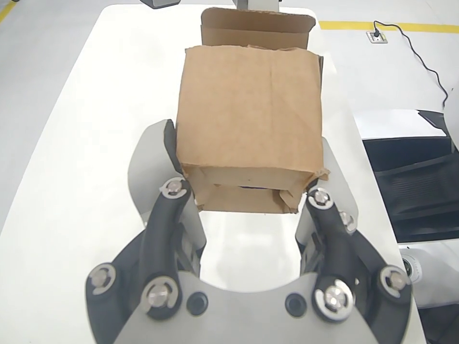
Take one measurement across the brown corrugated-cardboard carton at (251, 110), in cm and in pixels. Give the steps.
Real size: about 6.9 cm
Endpoints: (178, 110), (321, 110)
Size in the image = 321 - 178 = 143 px
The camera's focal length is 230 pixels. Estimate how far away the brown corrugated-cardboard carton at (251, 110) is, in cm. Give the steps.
Depth = focal length * real size / size in the image = 230 * 6.9 / 143 = 11.1 cm
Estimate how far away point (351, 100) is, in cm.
129.7
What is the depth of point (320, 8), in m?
1.759
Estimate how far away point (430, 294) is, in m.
0.522
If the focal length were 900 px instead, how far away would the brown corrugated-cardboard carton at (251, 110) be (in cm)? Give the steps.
Depth = focal length * real size / size in the image = 900 * 6.9 / 143 = 43.4 cm
